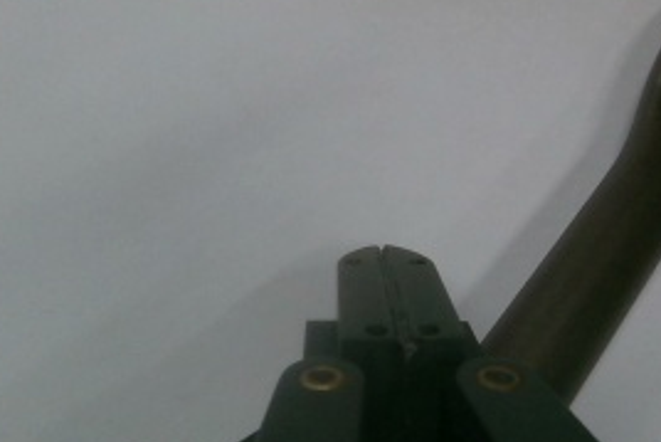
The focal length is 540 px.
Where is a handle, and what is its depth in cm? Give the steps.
Pixel: (595, 270)
Edges: (564, 234), (643, 283)
Span in the image = √((643 - 564)² + (283 - 234)²) = 93 px
Actual span ≈ 2.0 cm
Distance = focal length · actual span / span in the image = 540 · 2.0 / 93 = 11.6 cm
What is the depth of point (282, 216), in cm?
13.0
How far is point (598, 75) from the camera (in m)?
0.151
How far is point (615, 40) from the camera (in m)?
0.157
